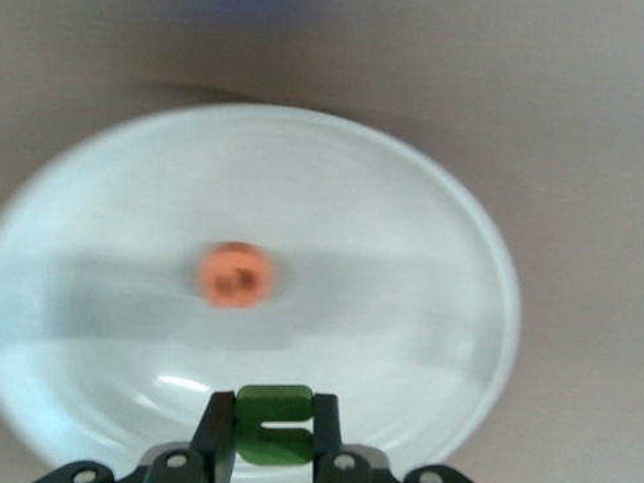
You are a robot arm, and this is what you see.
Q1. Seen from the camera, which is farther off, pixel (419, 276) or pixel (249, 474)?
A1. pixel (249, 474)

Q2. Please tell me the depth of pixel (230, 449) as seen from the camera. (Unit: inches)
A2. 5.8 in

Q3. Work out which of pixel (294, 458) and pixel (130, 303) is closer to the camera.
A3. pixel (294, 458)

